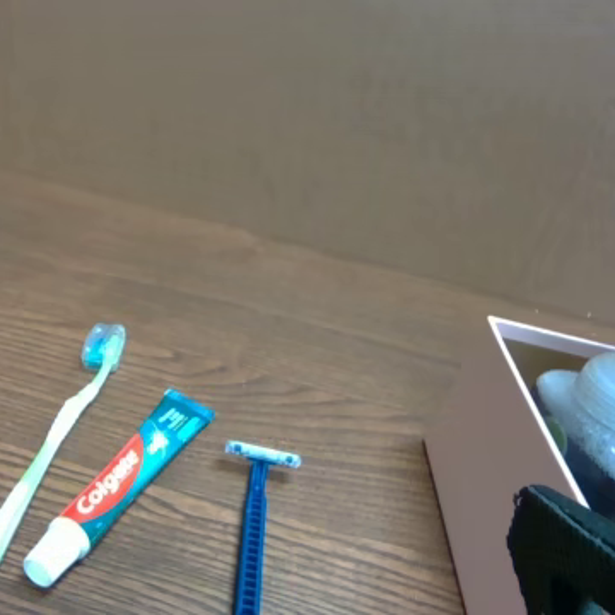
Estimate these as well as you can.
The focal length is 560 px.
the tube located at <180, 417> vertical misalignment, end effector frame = 135 mm down
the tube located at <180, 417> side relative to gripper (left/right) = left
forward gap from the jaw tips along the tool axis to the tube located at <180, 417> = 203 mm
